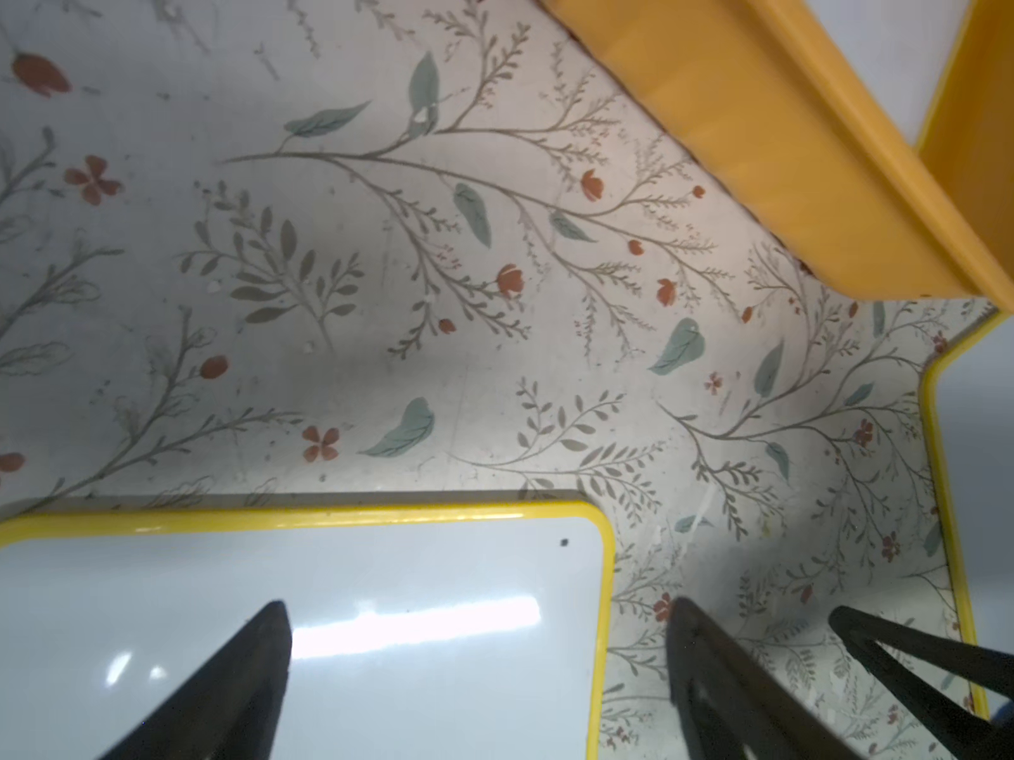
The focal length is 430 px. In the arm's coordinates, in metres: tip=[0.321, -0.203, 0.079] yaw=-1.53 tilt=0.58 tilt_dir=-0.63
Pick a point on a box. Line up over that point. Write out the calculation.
Box: at (789, 164)
Where the gripper would land: (409, 526)
Gap right in the picture: about 0.133 m
Gap up in the picture: about 0.122 m
Picture right, in the arm's axes = (cos(yaw), sin(yaw)) = (cos(-1.53), sin(-1.53)) = (0.041, -0.999)
Picture up, in the arm's axes = (-sin(yaw), cos(yaw)) = (0.999, 0.041)
Move = gap right * picture right + gap up * picture up = 0.133 * (0.041, -0.999) + 0.122 * (0.999, 0.041) = (0.127, -0.128) m
New position = tip + move = (0.321, -0.203) + (0.127, -0.128) = (0.448, -0.331) m
Distance to move = sqrt(0.127^2 + (-0.128)^2) = 0.180 m
Lined up before the move (within 0.02 m)? 0.180 >= 0.02, so no
